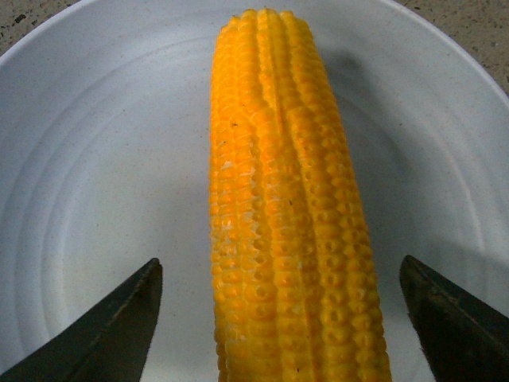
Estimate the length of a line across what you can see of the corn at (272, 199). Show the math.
Physical size ≈ 4.5 cm
Edge pixels: (210, 205), (357, 191)
Apparent size = sqrt((357 - 210)^2 + (205 - 191)^2) = 148 px
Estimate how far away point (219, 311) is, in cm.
8.6
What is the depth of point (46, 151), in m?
0.12
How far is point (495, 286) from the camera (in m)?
0.12
